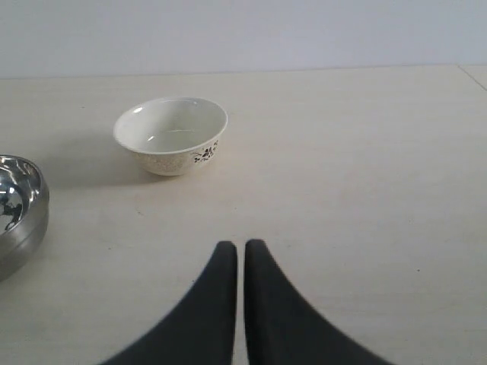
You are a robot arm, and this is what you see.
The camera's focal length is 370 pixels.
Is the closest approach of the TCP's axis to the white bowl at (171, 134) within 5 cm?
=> nope
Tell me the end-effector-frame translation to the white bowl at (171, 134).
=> 8.5 cm to the left / 5.5 cm down / 35.7 cm forward
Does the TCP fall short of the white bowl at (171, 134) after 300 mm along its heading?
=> yep
